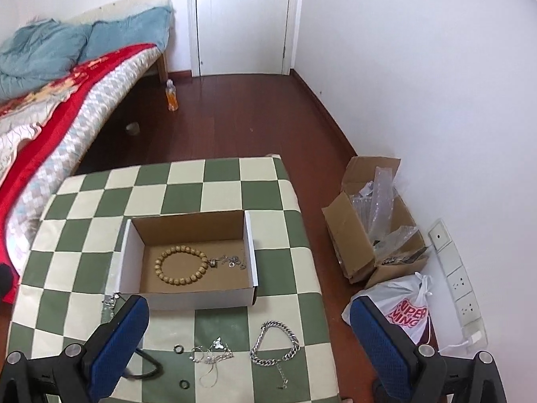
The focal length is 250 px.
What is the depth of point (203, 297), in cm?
29.9
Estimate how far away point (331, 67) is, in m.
1.267
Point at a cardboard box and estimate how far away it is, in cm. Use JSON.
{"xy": [218, 234], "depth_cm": 39.6}
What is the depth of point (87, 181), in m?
0.492
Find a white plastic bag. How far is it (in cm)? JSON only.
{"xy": [401, 299], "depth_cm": 61.0}
